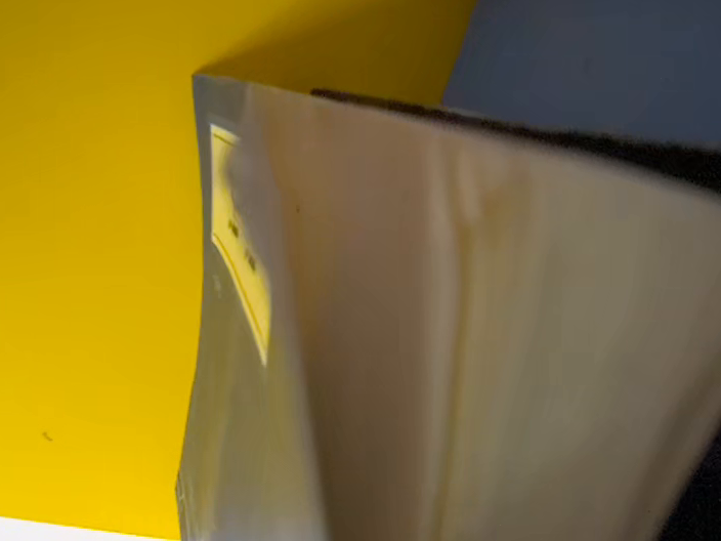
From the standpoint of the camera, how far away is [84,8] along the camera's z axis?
0.588ft

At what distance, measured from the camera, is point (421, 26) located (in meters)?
0.209

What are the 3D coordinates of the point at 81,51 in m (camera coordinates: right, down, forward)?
(-0.072, -0.052, 0.182)

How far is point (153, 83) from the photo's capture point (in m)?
0.189

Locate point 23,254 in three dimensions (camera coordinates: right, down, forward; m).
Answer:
(-0.094, -0.003, 0.189)

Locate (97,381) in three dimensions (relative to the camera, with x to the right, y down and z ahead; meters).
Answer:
(-0.081, 0.033, 0.206)

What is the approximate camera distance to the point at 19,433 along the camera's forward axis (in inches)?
7.99

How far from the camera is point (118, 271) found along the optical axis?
199 millimetres

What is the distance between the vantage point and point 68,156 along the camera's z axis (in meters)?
0.187

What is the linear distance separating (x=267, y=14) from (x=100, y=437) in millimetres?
128

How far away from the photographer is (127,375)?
208mm

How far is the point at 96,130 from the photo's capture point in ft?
0.615

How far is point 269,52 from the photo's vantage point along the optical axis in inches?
7.75
